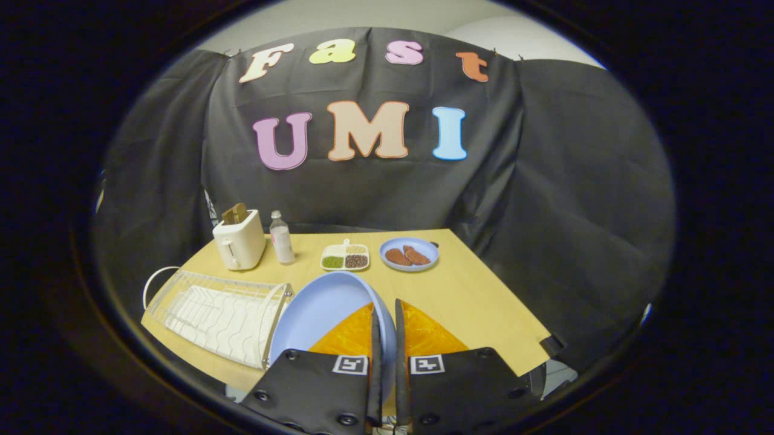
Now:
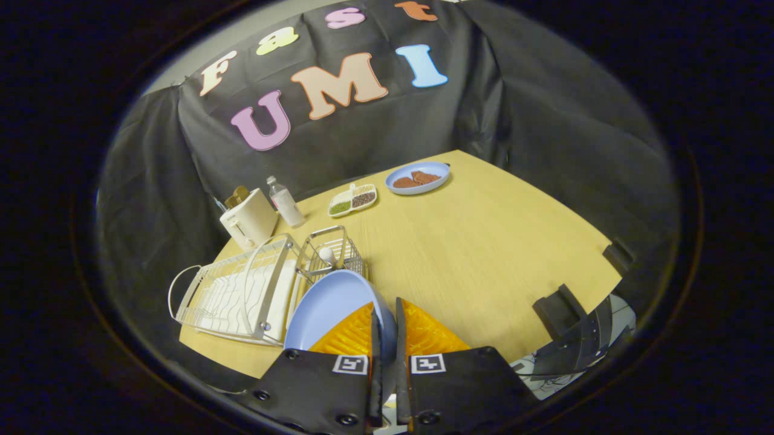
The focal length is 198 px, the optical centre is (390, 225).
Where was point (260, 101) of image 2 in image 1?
[288, 118]
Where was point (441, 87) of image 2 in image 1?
[457, 163]
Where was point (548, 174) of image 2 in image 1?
[521, 261]
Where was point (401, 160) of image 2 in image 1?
[395, 225]
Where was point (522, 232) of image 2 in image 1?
[482, 324]
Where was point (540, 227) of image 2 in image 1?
[497, 321]
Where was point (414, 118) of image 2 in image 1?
[421, 187]
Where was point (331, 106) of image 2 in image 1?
[351, 152]
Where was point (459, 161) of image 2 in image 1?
[446, 243]
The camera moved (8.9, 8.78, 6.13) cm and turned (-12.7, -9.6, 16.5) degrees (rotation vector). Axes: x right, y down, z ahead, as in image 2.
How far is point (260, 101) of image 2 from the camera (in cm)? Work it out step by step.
Same point in image 1: (288, 118)
Lens distortion: too large to triangulate
Depth ≈ 57.2 cm
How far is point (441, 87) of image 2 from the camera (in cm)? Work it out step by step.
Same point in image 1: (457, 163)
Lens distortion: too large to triangulate
Depth ≈ 62.4 cm
